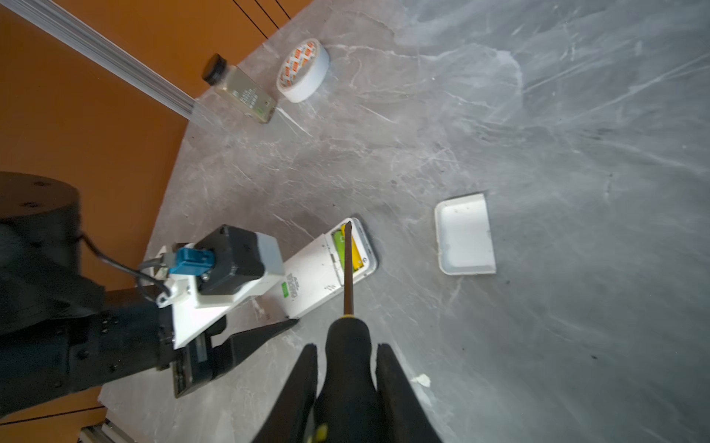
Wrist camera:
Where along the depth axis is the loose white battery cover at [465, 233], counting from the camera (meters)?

The depth is 0.192 meters.

